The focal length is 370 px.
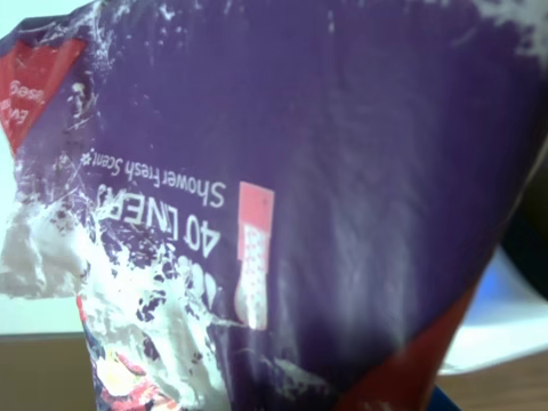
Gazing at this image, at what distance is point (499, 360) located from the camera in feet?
0.571

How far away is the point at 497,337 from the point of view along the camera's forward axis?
16.9 centimetres

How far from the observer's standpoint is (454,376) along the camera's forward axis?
195mm

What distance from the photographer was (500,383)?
0.172 m

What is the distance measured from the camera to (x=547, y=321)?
152 millimetres

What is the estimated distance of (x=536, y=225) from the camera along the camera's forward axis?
16.9 centimetres
